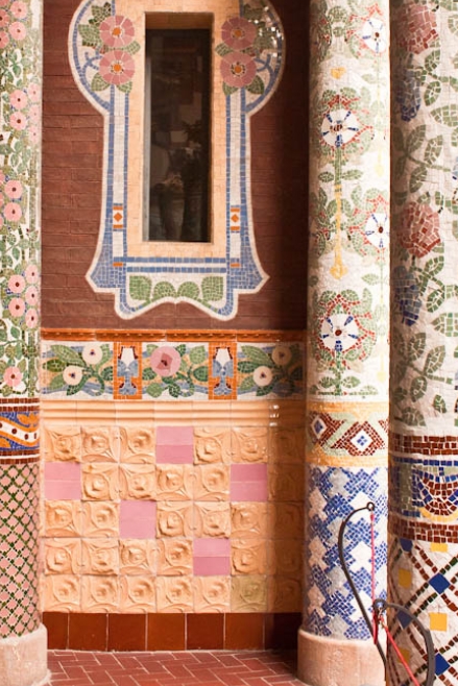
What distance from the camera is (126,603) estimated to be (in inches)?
294

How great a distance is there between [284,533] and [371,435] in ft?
3.38

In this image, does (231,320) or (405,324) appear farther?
(231,320)

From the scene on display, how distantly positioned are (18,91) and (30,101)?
0.11m

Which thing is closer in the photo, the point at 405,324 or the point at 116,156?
the point at 405,324

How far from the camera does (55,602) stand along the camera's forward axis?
7442 mm

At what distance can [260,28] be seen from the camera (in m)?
7.58

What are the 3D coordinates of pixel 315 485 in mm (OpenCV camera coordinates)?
(535, 878, 7065)

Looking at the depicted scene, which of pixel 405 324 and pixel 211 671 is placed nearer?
pixel 405 324

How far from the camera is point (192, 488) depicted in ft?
24.5

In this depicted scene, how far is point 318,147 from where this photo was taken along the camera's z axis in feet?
23.3

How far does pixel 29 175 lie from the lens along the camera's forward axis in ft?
22.5

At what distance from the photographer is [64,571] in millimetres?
7449

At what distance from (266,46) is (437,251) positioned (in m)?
3.96

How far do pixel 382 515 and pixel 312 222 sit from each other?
1.87 meters

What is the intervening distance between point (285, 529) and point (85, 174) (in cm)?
273

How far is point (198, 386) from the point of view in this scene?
7469mm

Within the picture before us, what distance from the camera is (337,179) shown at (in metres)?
7.01

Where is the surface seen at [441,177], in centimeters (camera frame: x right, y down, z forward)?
(78, -60, 405)

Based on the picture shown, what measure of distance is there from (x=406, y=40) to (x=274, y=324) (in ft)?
11.7

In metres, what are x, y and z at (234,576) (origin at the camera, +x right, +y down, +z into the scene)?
(0.03, 1.53, 7.53)
